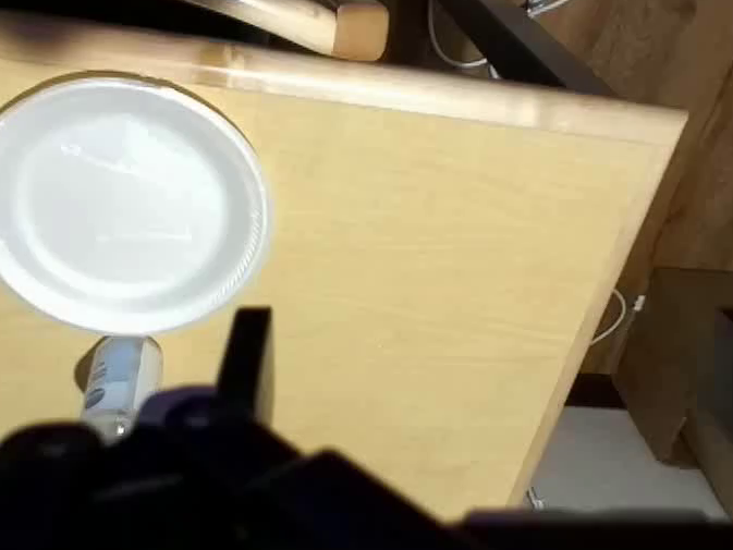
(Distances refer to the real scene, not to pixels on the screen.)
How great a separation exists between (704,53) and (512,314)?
1025 mm

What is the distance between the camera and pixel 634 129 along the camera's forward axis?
63.9 cm

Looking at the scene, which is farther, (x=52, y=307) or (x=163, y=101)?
(x=52, y=307)

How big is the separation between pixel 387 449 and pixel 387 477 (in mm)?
42

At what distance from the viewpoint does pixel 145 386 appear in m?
0.65

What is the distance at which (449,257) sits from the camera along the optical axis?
2.230 feet

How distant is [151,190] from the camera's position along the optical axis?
59.9 cm

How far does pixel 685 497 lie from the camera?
5.553 ft

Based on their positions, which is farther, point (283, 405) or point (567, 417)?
point (567, 417)

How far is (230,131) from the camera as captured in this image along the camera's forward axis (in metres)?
0.58

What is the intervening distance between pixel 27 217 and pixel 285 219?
19.5 centimetres

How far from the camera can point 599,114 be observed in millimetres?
629

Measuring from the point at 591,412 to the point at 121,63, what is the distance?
1.56 meters

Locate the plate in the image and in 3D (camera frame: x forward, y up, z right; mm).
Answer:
[118,202], at (599, 56, -189)

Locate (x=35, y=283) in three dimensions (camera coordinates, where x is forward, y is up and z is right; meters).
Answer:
(0.618, -0.007, -0.260)

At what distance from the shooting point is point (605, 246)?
69.6 cm

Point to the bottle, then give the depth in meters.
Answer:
(121,377), 0.623 meters

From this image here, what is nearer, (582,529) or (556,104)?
(582,529)

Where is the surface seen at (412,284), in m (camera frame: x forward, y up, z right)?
(0.689, -0.008, 0.039)
